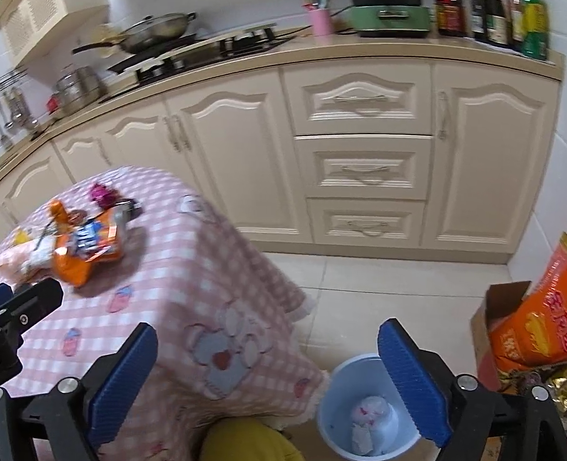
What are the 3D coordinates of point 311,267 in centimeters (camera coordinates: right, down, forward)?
(11.0, 14.5, 116.2)

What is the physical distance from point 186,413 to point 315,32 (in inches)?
47.07

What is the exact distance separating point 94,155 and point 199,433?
1226 mm

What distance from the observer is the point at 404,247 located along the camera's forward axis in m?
1.024

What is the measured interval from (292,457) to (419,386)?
375 mm

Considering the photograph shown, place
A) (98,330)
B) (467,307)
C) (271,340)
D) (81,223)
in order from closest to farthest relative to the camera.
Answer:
(98,330)
(271,340)
(81,223)
(467,307)

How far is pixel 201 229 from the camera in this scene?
0.308m

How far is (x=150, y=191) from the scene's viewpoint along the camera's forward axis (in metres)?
0.376

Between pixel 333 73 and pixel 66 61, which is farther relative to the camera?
pixel 66 61

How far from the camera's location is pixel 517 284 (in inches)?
26.94

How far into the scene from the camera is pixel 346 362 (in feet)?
1.916

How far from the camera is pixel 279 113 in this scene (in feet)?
2.638

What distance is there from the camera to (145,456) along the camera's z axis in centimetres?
18.4

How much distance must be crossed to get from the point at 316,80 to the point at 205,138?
1.368 ft

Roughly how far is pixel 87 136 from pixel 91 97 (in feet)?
1.772

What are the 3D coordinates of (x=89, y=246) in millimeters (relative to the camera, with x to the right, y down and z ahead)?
(-205, 15, 263)

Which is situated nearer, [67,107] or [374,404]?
[374,404]

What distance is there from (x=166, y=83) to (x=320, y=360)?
3.311 ft

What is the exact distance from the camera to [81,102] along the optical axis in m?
1.284

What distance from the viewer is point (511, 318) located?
0.610 metres

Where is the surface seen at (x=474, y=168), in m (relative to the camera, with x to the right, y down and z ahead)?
(0.573, -0.191, 0.734)

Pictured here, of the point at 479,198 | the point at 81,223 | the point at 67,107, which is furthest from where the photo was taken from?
the point at 67,107

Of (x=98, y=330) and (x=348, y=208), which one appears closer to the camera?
(x=98, y=330)
